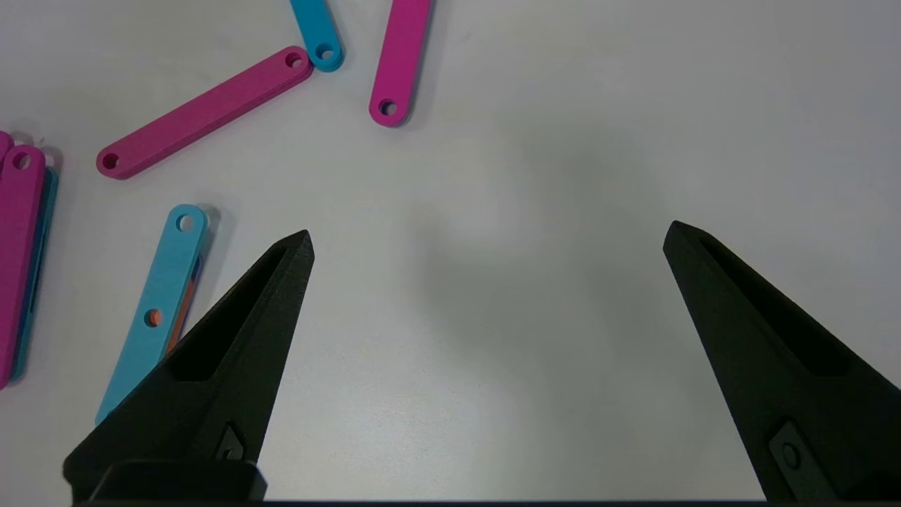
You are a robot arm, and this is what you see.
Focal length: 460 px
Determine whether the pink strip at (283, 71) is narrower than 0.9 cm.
no
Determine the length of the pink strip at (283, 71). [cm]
12.7
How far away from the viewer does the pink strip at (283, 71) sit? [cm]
24.7
